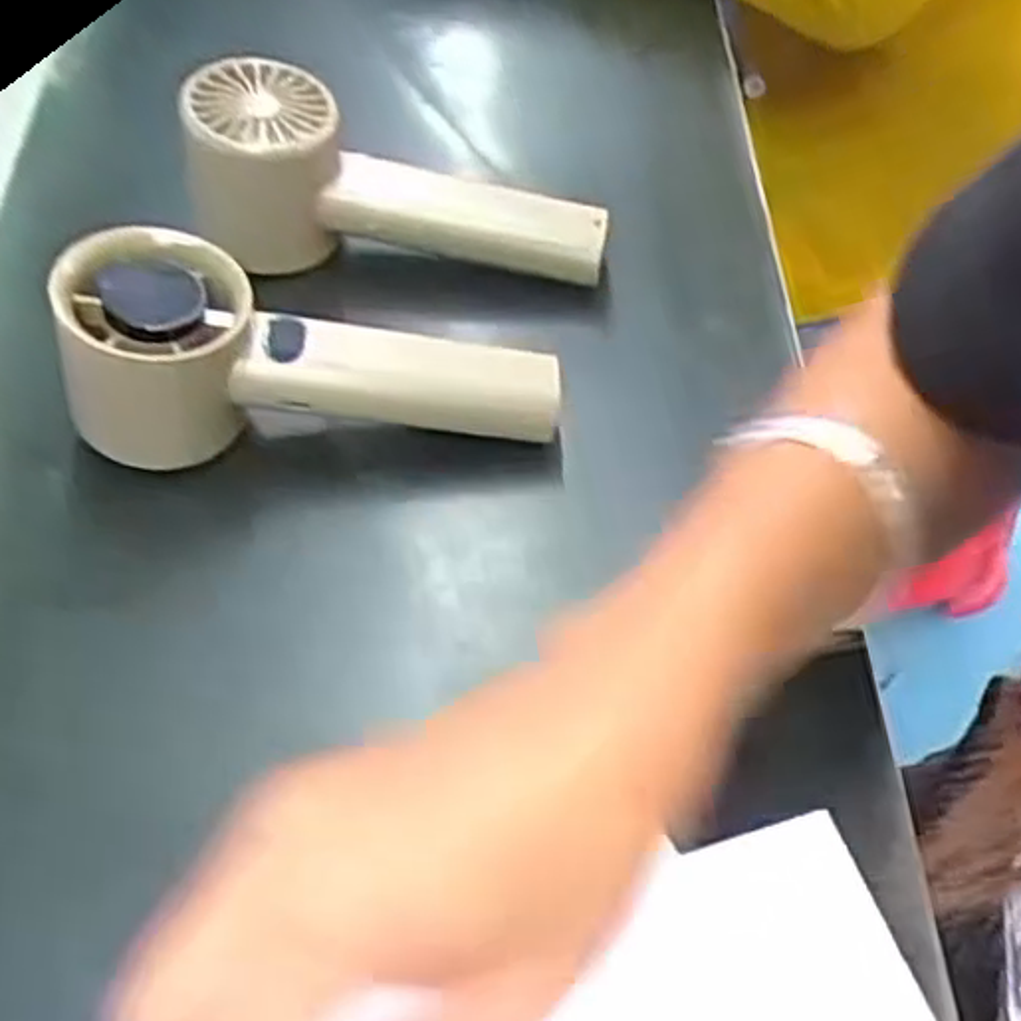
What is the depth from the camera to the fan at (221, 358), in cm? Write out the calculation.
Edges: (68, 400), (559, 361)
True size parallel to the image plane ≈ 16.7 cm
Size in pixels = sqrt((559 - 68)^2 + (400 - 361)^2) = 493 px
Focal length ≈ 1200 px
Depth = focal length * true size / size in pixels = 1200 * 16.7 / 493 = 40.6 cm
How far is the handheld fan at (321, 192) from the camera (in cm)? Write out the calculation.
Edges: (190, 197), (606, 210)
True size parallel to the image plane ≈ 16.2 cm
Size in pixels = sqrt((606 - 190)^2 + (210 - 197)^2) = 416 px
Depth = focal length * true size / size in pixels = 1200 * 16.2 / 416 = 46.7 cm
